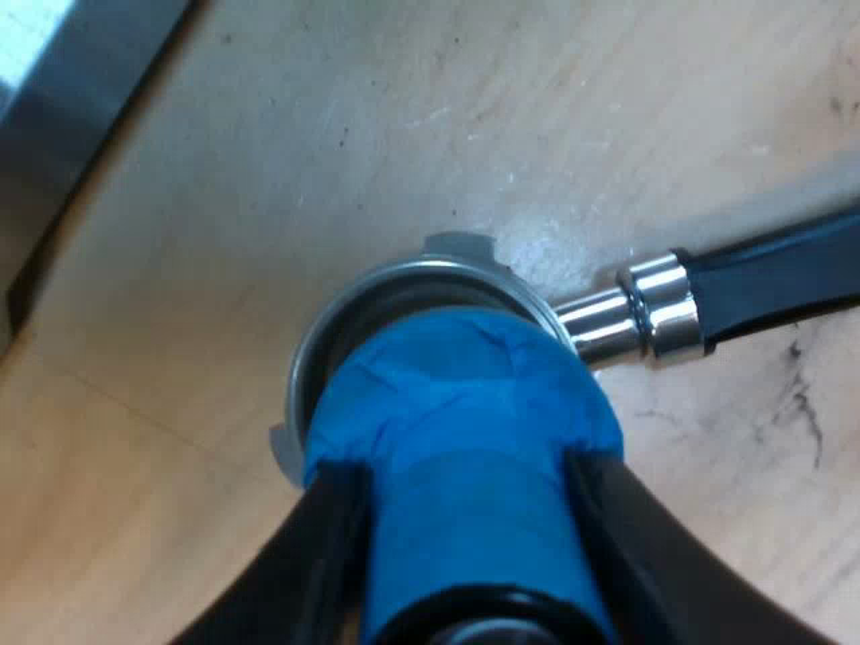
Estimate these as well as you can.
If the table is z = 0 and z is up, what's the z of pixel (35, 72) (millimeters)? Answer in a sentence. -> Measured up from the table, pixel (35, 72) is at 49 millimeters.
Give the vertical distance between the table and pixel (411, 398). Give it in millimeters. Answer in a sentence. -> Relative to the table, the height of pixel (411, 398) is 85 millimeters.
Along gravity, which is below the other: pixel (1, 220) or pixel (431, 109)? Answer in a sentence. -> Of pixel (1, 220) and pixel (431, 109), pixel (431, 109) is lower.
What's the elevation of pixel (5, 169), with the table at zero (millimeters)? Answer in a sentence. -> Relative to the table, the height of pixel (5, 169) is 44 millimeters.
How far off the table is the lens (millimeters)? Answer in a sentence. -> The lens's height over the table is 199 millimeters.
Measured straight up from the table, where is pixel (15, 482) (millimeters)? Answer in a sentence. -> Pixel (15, 482) is 0 millimeters above the table.
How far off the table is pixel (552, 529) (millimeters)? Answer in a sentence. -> Pixel (552, 529) is 113 millimeters above the table.
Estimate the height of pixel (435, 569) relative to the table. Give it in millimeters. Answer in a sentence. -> Pixel (435, 569) is 122 millimeters above the table.
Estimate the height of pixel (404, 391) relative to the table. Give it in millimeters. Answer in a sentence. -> Measured up from the table, pixel (404, 391) is at 84 millimeters.
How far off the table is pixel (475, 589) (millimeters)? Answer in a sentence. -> Measured up from the table, pixel (475, 589) is at 125 millimeters.
